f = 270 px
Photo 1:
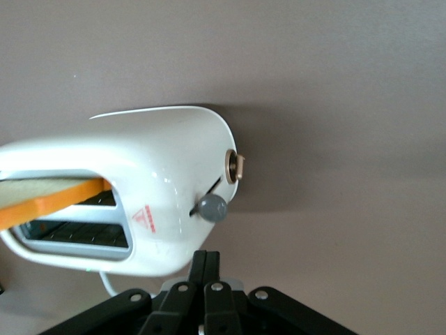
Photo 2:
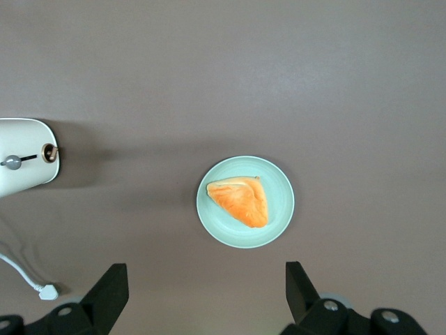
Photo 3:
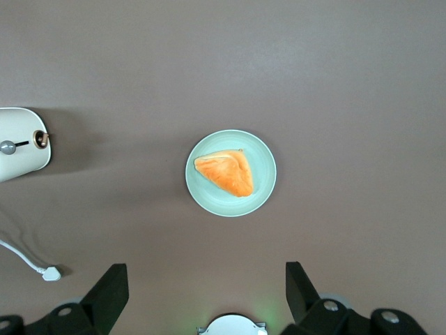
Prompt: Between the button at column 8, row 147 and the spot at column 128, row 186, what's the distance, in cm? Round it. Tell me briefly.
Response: I get 24 cm.

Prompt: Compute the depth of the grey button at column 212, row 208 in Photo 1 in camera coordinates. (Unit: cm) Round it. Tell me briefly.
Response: The camera is 21 cm from the grey button at column 212, row 208 in Photo 1.

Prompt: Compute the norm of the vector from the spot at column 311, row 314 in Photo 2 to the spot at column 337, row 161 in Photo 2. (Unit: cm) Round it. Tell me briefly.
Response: The distance is about 50 cm.

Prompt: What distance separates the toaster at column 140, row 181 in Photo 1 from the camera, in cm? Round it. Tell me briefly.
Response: 20 cm from the camera.

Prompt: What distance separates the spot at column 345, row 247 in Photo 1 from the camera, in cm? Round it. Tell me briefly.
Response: It's roughly 35 cm from the lens.

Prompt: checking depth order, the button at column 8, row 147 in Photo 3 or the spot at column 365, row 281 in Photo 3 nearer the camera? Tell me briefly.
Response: The nearer one is the button at column 8, row 147 in Photo 3.

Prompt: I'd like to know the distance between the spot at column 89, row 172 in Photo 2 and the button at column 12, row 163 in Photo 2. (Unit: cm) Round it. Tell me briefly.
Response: I get 15 cm.

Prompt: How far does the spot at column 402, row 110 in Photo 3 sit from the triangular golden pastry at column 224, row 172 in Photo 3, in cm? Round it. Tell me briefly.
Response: roughly 41 cm

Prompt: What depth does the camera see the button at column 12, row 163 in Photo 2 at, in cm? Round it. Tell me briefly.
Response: Around 43 cm.

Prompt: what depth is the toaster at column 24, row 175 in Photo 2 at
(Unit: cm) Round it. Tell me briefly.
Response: The depth is 47 cm.

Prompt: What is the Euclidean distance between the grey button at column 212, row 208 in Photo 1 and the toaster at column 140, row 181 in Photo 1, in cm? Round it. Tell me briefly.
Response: Roughly 6 cm.

